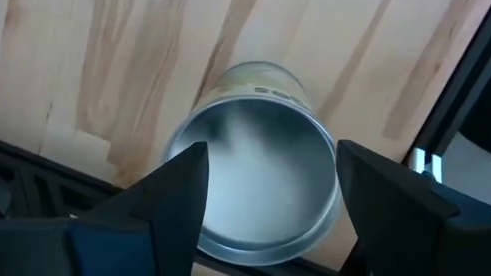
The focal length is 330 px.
(1) What's the depth to the grey-lidded can at pixel (271, 216)? Round it.
Solution: 5 inches.
(2) To have my jaws aim straight at the grey-lidded can at pixel (271, 216), which way in my camera view: up or down?
Solution: Down.
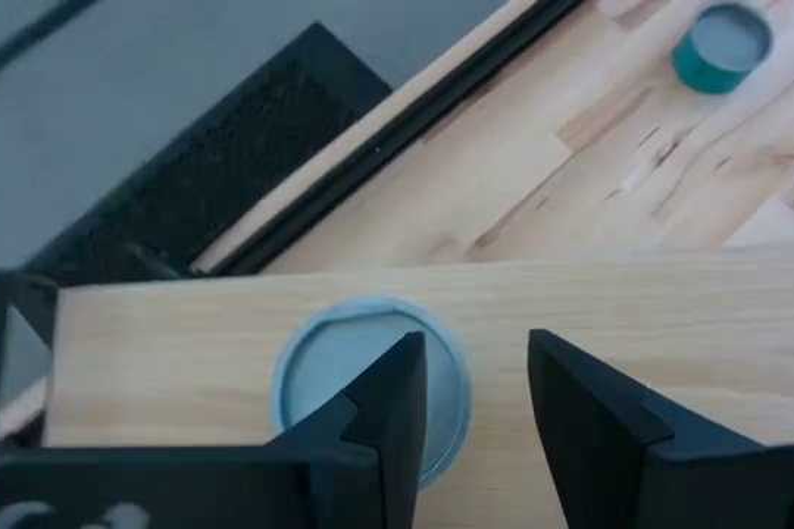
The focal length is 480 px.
(3) What's the depth to the grey lid at pixel (350, 332)? Round it.
Solution: 6 inches.
(4) To have my jaws aim straight at the grey-lidded can at pixel (724, 49), which way in my camera view: up or down?
Solution: Up.
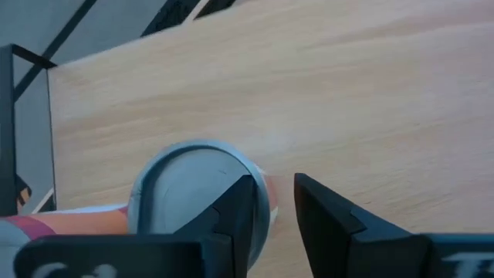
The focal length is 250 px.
(5) What's the depth to the grey-lidded can? Round it.
Solution: 4 inches.
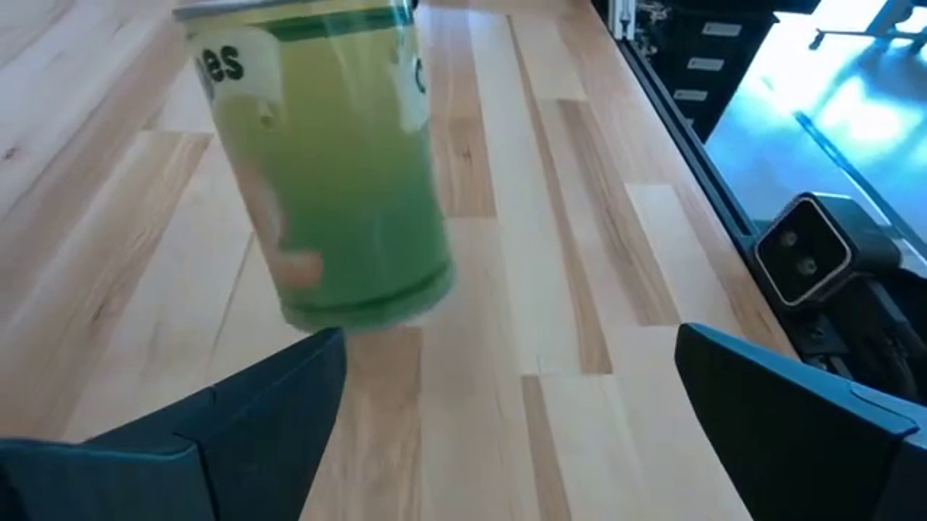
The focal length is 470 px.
(6) What's the depth to the green can? Round it.
Solution: 5 inches.
